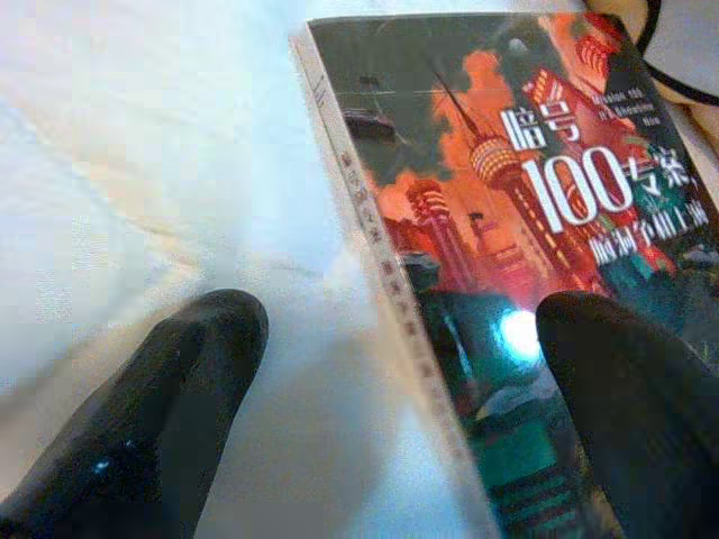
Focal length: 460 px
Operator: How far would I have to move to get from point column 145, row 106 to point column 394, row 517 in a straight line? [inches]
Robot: about 4.4 inches
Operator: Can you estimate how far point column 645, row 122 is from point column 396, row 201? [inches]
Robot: about 4.7 inches
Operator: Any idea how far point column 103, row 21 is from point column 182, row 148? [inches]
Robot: about 1.4 inches
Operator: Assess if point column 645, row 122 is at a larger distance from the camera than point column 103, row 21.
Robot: yes
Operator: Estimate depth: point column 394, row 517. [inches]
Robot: about 4.2 inches
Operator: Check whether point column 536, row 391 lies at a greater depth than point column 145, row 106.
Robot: yes
